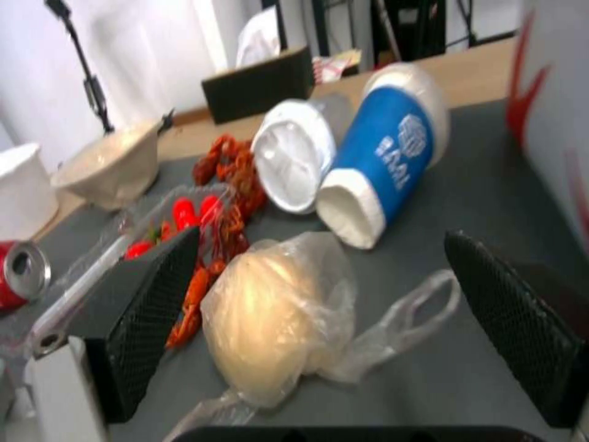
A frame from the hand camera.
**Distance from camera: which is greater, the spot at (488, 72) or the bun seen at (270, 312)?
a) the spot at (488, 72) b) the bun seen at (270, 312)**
a)

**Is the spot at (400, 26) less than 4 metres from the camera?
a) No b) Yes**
b)

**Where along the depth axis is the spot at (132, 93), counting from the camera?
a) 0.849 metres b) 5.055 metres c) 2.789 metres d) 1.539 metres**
a)

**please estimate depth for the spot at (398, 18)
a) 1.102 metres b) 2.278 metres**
b)

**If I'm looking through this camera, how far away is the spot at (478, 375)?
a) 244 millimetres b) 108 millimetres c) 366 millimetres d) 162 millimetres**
d)

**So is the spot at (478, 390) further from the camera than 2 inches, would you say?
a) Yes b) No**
a)

